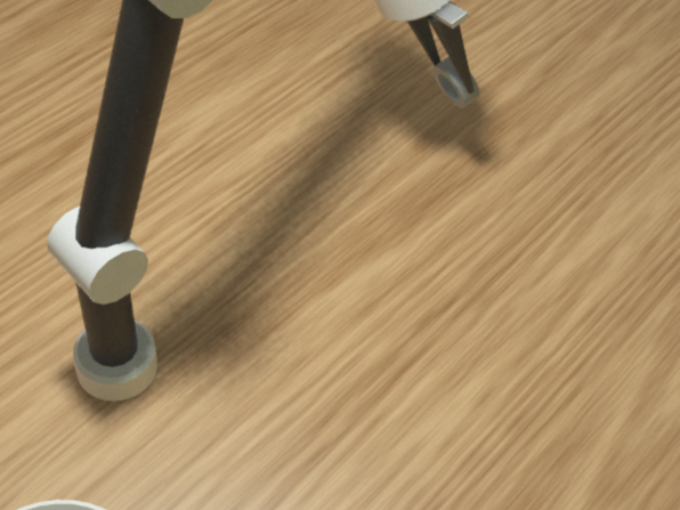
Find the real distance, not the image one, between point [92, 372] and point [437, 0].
0.436 m

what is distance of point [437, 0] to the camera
0.941 m

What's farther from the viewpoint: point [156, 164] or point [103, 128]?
Point [156, 164]

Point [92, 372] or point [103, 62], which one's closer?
Point [92, 372]

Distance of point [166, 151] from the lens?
1.126 m

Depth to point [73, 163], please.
1.106 m

